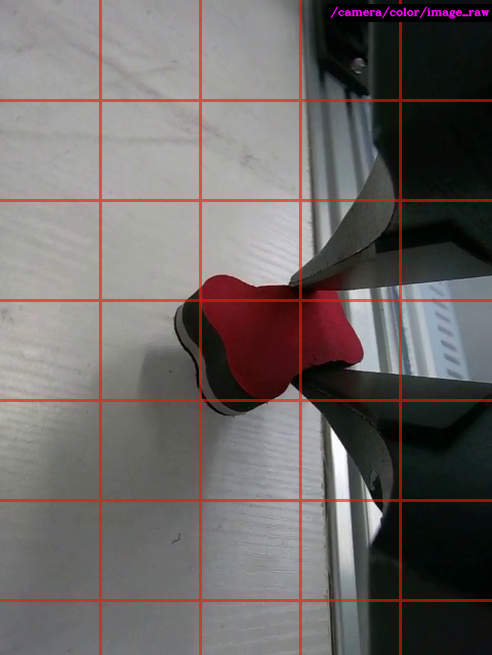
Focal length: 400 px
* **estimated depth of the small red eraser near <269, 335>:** 12.7 cm.
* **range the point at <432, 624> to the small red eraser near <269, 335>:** 9.8 cm.
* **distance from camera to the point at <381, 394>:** 9.5 cm.
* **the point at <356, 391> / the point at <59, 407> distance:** 8.6 cm.
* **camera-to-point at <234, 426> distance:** 15.2 cm.
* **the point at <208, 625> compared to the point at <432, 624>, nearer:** The point at <432, 624>.
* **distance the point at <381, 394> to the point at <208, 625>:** 8.9 cm.
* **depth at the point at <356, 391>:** 9.9 cm.
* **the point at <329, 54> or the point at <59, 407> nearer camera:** The point at <59, 407>.
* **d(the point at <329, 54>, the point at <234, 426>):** 33.6 cm.
